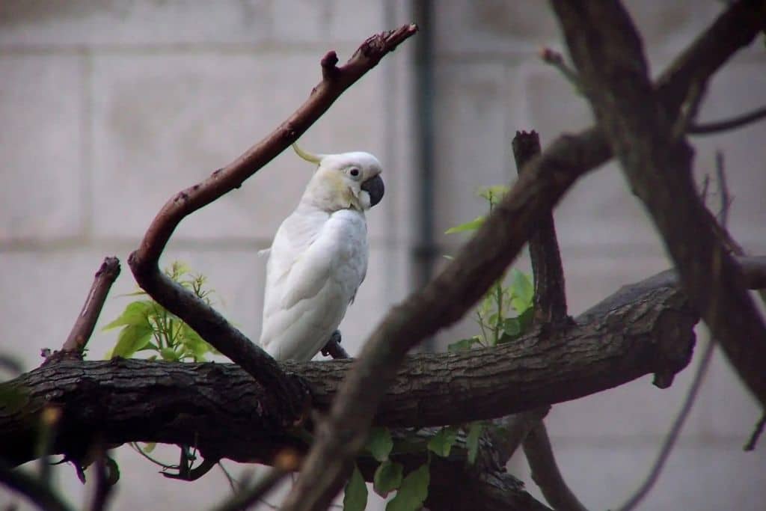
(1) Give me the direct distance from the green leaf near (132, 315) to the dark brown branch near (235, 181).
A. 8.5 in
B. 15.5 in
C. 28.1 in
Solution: B. 15.5 in
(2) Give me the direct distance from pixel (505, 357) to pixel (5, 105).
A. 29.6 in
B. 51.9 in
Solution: B. 51.9 in
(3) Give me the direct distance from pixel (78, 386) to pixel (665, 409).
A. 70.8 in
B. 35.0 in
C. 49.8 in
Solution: C. 49.8 in
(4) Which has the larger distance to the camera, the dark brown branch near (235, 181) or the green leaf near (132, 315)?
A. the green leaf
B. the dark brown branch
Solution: A. the green leaf
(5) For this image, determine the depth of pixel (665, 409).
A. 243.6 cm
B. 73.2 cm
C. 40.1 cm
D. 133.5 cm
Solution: A. 243.6 cm
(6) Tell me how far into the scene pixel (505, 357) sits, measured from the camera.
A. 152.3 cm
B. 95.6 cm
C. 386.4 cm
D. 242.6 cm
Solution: A. 152.3 cm
